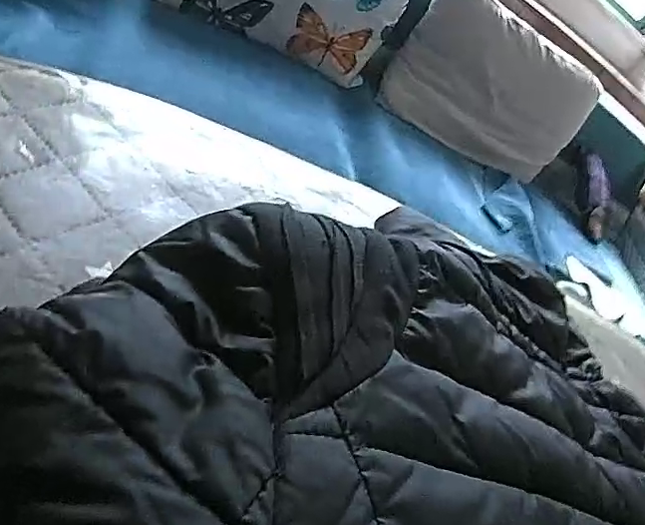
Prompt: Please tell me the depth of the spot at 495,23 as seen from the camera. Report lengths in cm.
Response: 176.0 cm.

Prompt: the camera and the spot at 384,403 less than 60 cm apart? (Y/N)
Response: Y

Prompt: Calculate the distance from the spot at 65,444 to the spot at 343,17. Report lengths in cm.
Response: Looks like 169.2 cm.

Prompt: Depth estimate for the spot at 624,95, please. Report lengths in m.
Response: The spot at 624,95 sits about 2.379 m away.

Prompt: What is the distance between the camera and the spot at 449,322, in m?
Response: The spot at 449,322 sits about 0.291 m away.

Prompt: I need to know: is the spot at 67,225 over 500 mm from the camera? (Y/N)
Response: N

